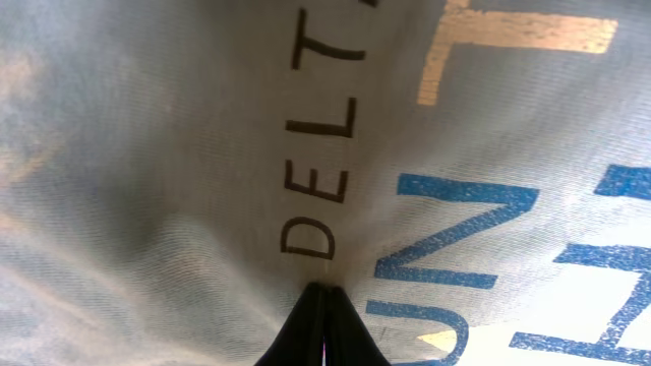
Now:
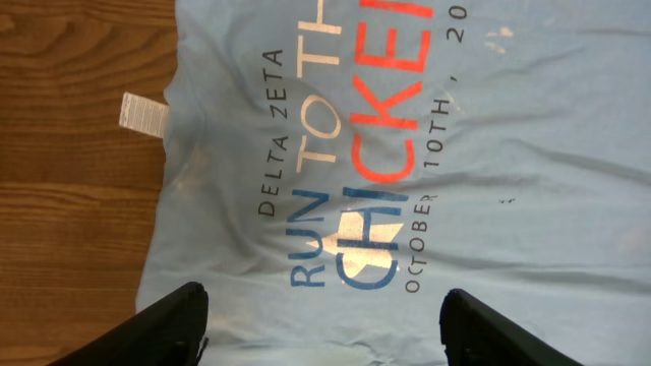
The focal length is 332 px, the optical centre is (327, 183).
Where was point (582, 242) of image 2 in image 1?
out of view
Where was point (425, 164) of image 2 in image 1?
out of view
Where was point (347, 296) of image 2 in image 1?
out of view
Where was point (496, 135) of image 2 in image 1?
out of view
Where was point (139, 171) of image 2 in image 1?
out of view
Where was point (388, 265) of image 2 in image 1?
out of view
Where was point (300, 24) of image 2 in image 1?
out of view
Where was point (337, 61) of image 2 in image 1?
out of view
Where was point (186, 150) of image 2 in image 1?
out of view
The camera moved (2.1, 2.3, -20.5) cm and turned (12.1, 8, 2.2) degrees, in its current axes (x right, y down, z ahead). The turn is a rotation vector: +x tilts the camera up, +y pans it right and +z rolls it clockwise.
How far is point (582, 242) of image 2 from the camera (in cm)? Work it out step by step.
In image 1: out of view, so can't triangulate
Estimated depth ~ 32.2 cm
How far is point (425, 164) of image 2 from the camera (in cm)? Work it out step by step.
In image 1: out of view, so can't triangulate
Estimated depth ~ 28.5 cm
